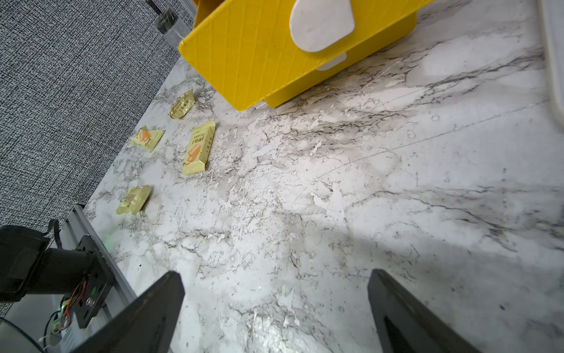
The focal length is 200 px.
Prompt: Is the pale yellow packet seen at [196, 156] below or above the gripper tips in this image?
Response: Above.

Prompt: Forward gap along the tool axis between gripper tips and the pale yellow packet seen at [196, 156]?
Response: Around 23.4 cm.

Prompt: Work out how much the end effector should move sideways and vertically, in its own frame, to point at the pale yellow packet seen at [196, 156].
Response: Left by 12.8 cm, down by 3.5 cm.

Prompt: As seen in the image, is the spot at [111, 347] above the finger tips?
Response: No.

